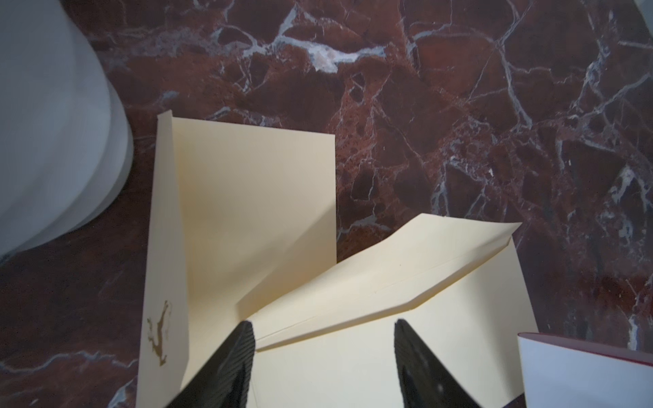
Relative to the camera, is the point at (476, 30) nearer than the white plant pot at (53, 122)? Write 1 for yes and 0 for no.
0

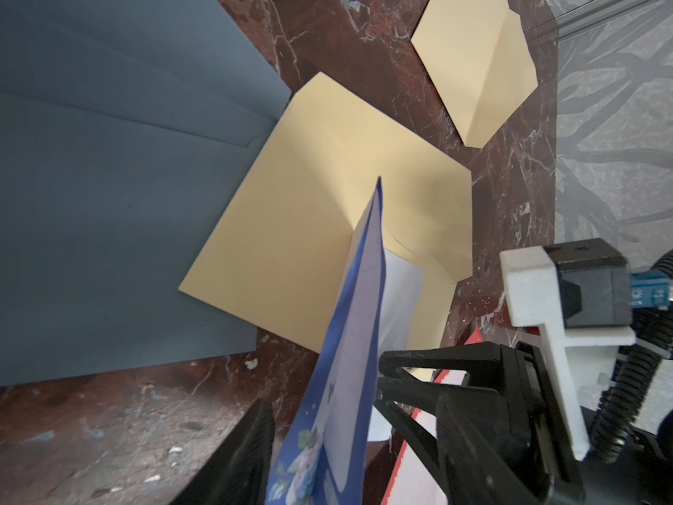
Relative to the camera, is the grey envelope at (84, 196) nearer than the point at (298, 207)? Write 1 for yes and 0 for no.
1

